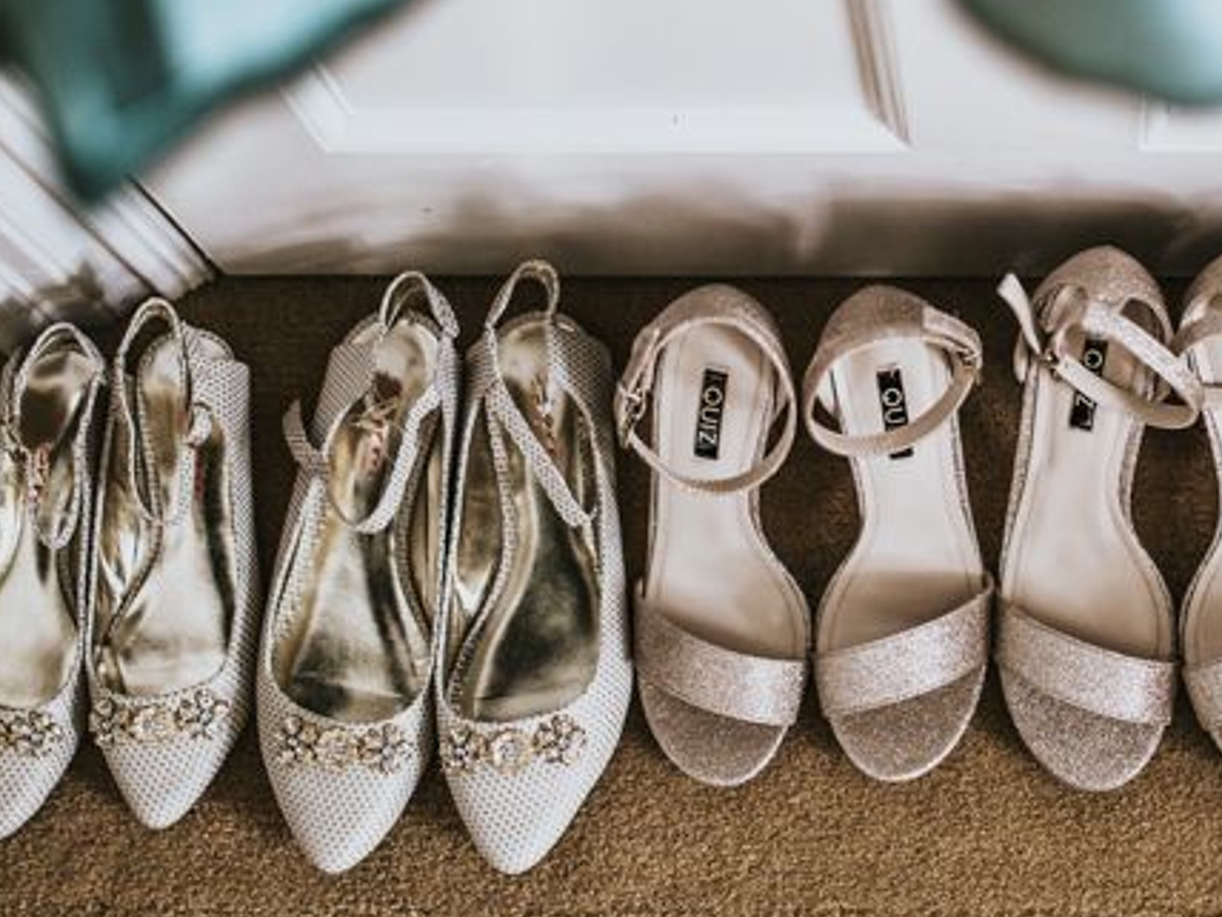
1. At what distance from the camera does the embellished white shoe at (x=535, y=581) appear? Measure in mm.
It's roughly 988mm from the lens.
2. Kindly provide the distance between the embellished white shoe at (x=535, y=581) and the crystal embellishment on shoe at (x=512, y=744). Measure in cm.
Somewhere around 7.2cm.
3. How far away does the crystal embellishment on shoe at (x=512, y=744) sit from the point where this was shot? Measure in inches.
Roughly 37.3in.
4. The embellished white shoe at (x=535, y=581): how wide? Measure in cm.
Around 7.0cm, I'd say.
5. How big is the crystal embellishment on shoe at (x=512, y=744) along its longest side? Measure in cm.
Best guess, 5.8cm.
